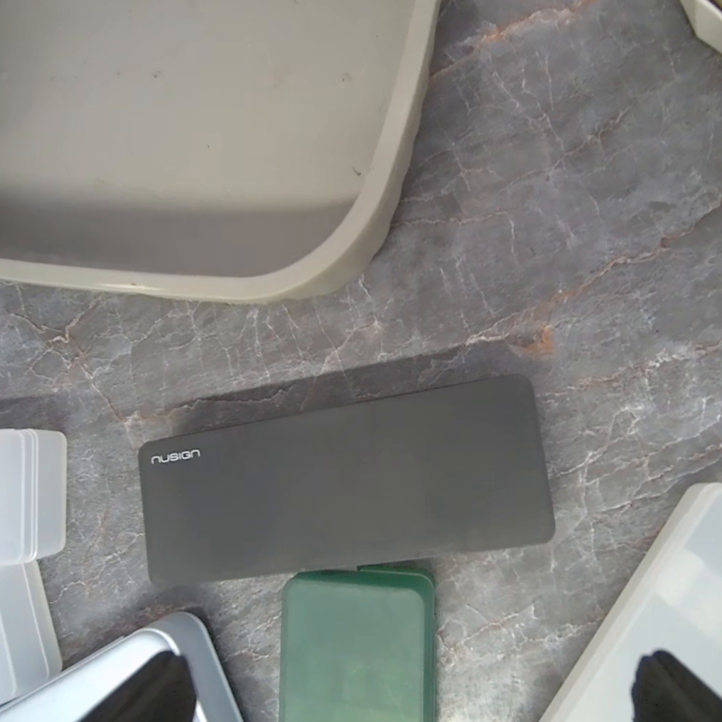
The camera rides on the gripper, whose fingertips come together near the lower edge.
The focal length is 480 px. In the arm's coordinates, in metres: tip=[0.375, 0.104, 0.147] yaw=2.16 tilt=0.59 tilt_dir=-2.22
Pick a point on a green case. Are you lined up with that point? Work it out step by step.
Green case: at (358, 624)
Where the gripper would land: (469, 553)
Offset right in the picture ≈ -0.047 m
Offset up in the picture ≈ -0.027 m
Picture right, in the arm's axes = (cos(yaw), sin(yaw)) = (cos(2.16), sin(2.16)) = (-0.556, 0.831)
Picture up, in the arm's axes = (-sin(yaw), cos(yaw)) = (-0.831, -0.556)
Move = offset right * picture right + offset up * picture up = -0.047 * (-0.556, 0.831) + (-0.027) * (-0.831, -0.556) = (0.049, -0.024) m
New position = tip + move = (0.375, 0.104) + (0.049, -0.024) = (0.424, 0.080) m
Distance to move = sqrt(0.049^2 + (-0.024)^2) = 0.055 m
Lined up (within 0.02 m)? 0.055 >= 0.02, so no
